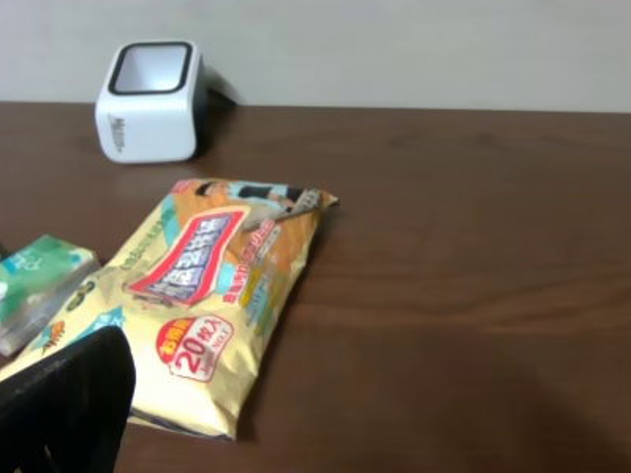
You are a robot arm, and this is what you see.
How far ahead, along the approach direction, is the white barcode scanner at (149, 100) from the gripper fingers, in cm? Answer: 37.8 centimetres more.
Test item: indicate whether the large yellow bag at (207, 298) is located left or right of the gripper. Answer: The large yellow bag at (207, 298)? left.
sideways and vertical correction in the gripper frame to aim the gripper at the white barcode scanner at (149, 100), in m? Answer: Move the gripper 0.216 metres to the left and 0.050 metres down.
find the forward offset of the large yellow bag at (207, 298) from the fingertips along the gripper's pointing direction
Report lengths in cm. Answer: About 16.0 centimetres, forward only.
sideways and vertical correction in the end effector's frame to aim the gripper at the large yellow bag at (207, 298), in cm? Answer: The in-plane displacement from the gripper axis to the large yellow bag at (207, 298) amounts to 10.0 centimetres to the left and 10.3 centimetres down.
